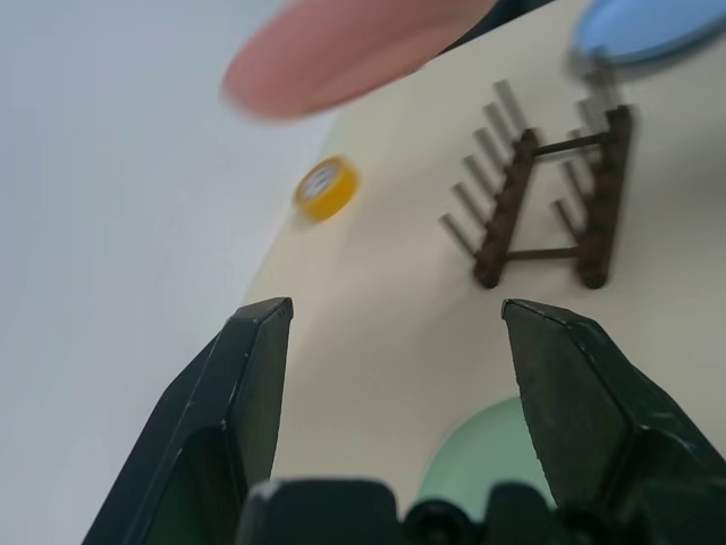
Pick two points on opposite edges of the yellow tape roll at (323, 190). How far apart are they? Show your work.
True span ≈ 9.9 cm
Opposite edges: (303, 211), (349, 166)
Apparent span = √((349 − 303)² + (211 − 166)²) = 64 px
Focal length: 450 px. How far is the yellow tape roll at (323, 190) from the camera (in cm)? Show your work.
Depth = focal length × true span / apparent span = 450 × 9.9 / 64 = 69.6 cm
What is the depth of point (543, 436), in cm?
8.6
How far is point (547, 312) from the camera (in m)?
0.088
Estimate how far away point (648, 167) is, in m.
0.383
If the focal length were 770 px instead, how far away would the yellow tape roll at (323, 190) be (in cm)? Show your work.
Depth = focal length × true span / apparent span = 770 × 9.9 / 64 = 119.1 cm
